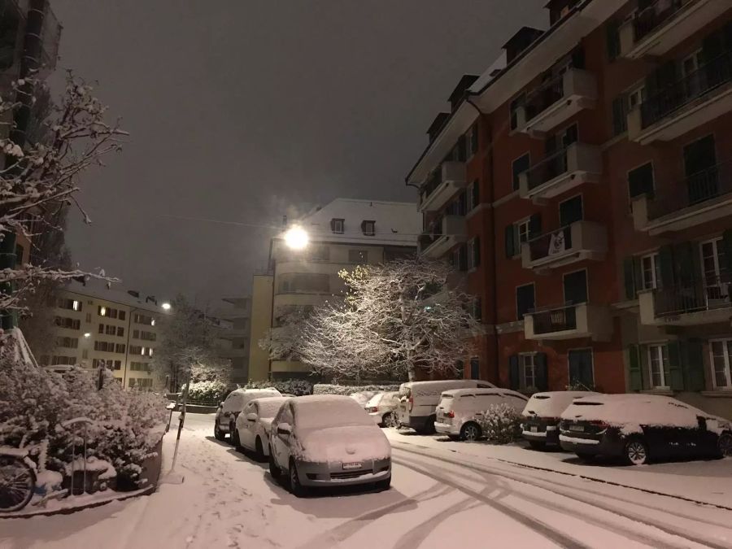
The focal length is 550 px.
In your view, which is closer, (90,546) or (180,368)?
(90,546)

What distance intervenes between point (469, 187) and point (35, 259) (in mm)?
28596

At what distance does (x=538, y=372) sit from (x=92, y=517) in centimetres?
1998

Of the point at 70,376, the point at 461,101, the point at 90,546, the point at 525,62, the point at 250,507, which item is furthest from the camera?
the point at 461,101

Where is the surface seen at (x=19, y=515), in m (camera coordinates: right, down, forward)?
(-4.57, 3.18, 7.23)

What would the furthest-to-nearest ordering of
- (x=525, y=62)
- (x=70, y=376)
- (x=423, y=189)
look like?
(x=423, y=189) → (x=525, y=62) → (x=70, y=376)

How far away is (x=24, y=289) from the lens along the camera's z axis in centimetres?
913

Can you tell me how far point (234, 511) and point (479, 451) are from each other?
361 inches

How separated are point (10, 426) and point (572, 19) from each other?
2274 centimetres

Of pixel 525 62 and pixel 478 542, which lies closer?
pixel 478 542

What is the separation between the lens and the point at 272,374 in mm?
47281

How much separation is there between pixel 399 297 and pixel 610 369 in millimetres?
11610

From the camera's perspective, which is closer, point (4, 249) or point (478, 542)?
point (478, 542)

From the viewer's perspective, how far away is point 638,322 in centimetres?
1902

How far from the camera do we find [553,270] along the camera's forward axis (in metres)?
23.5

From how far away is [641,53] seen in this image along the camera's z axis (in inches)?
733

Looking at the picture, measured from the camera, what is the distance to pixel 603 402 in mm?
12828

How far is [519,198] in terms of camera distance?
1040 inches

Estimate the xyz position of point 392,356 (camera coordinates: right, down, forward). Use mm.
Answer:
(1486, 4618, 30750)

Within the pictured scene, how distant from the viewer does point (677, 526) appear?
7316 mm

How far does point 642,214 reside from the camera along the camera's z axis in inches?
705

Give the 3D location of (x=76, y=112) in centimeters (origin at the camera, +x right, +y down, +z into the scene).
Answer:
(-450, -252, 851)

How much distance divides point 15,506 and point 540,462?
10.9 m
